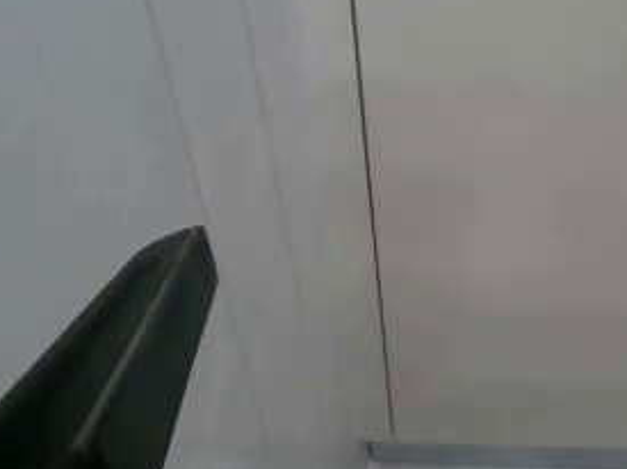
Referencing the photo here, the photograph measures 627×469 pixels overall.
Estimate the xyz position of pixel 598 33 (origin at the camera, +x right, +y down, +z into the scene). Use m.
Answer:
(0.177, -0.126, 0.445)

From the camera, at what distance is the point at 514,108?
0.487 metres

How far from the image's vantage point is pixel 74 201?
0.710 ft

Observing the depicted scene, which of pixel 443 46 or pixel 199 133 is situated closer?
pixel 199 133

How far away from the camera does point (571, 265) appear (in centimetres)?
55.9

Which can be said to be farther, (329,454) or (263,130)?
(329,454)

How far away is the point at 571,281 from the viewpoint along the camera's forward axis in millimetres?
568

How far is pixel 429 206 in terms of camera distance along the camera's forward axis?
547 millimetres

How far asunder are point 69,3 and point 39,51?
20mm

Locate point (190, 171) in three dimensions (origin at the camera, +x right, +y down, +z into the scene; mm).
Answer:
(-45, -23, 294)

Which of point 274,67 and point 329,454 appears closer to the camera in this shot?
point 274,67

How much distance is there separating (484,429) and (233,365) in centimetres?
42.2

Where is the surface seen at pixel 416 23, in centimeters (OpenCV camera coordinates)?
(6.5, -13.0, 46.2)

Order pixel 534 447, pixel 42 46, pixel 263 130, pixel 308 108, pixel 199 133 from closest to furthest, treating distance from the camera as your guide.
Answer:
pixel 42 46 < pixel 199 133 < pixel 263 130 < pixel 308 108 < pixel 534 447

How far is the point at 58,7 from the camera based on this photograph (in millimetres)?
209

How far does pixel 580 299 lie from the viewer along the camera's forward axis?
1.897ft

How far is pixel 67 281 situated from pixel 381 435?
56.5cm

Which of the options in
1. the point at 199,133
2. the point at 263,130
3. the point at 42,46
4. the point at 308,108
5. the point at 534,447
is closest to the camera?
the point at 42,46

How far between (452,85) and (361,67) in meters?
0.060

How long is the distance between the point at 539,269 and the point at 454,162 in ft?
0.393

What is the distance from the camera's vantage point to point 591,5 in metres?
0.435

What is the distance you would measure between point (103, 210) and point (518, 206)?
0.369m

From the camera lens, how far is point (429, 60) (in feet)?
1.562
